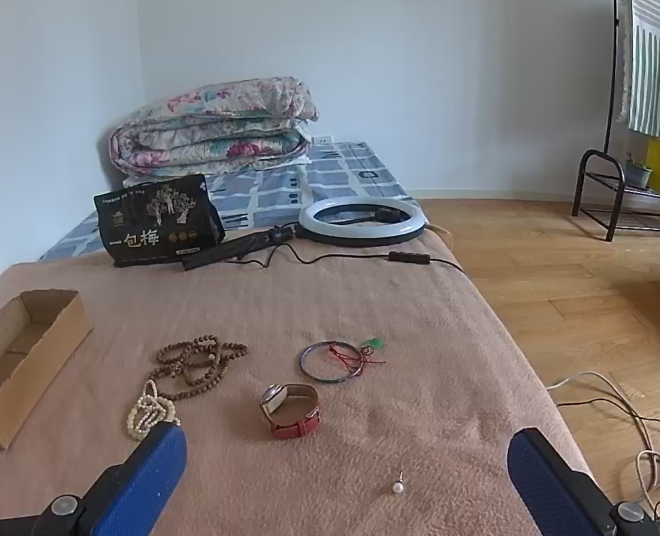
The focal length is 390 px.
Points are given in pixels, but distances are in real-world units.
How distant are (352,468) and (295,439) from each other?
65mm

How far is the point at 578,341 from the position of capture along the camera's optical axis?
0.899m

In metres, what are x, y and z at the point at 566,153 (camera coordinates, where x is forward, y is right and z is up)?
(1.823, 1.308, 0.682)

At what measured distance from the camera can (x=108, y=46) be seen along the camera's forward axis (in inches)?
46.37

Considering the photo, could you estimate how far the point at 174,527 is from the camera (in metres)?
0.251

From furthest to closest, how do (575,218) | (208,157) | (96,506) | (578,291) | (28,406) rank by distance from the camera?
(575,218), (208,157), (578,291), (28,406), (96,506)

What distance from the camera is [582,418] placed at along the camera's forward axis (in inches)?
26.49

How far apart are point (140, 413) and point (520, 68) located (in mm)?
2077

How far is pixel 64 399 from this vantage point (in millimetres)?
380

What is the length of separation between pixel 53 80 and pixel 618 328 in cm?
187.7

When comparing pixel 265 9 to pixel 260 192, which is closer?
pixel 260 192

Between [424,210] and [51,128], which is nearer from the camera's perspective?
[51,128]

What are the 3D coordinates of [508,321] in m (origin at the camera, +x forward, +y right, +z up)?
(1.010, 0.503, -0.141)

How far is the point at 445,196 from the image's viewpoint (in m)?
1.942

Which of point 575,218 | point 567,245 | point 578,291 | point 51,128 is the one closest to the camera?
point 51,128

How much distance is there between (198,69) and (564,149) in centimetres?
192.3

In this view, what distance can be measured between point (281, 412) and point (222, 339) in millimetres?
153

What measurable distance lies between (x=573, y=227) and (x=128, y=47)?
2.220 metres

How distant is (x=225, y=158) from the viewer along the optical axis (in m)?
1.300

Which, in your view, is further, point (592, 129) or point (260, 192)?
point (592, 129)

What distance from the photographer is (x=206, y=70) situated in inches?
61.77

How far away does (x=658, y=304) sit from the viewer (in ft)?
3.351

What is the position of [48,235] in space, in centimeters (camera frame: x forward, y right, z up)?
(90.2, -80.7, 11.9)
